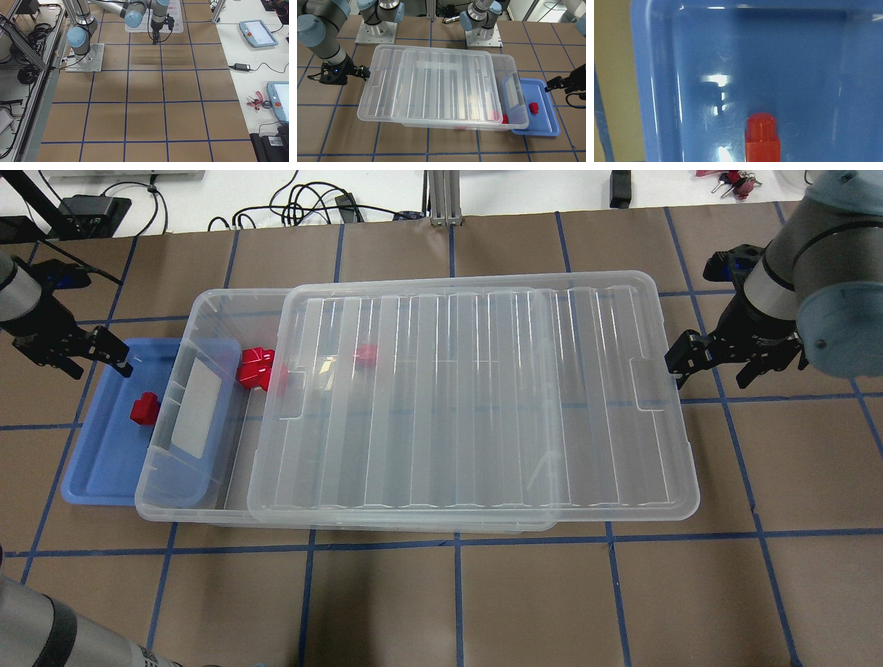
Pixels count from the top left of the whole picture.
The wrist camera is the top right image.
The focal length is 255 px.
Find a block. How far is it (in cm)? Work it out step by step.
Location: (762, 148)
Edges: (745, 147), (780, 146)
Size in the image = √((780 − 745)² + (147 − 146)²) = 35 px
Actual size ≈ 3.1 cm
Depth = focal length × actual size / size in the image = 255 × 3.1 / 35 = 22.6 cm
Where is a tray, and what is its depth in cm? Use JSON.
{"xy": [663, 81], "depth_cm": 22.7}
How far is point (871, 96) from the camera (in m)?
0.253
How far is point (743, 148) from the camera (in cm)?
26.1
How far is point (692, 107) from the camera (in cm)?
24.8
